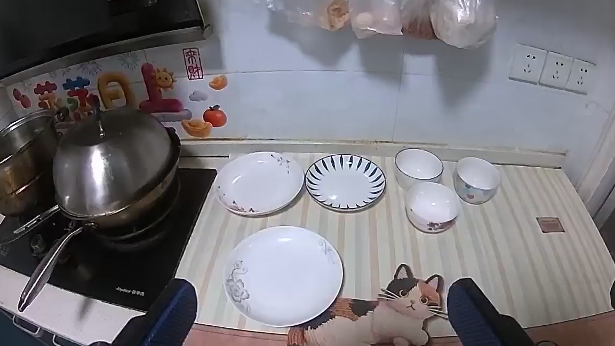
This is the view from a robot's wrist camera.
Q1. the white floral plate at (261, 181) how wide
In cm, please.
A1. Roughly 20.9 centimetres.

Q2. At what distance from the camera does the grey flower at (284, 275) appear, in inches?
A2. About 22.6 inches.

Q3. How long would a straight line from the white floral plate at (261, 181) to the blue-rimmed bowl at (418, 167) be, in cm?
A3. Best guess: 37.1 centimetres.

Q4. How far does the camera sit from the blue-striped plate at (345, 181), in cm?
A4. Depth: 75.7 centimetres.

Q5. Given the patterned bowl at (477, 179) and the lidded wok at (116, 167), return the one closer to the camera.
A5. The lidded wok is closer.

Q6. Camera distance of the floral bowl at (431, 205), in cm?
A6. 65.8 centimetres.

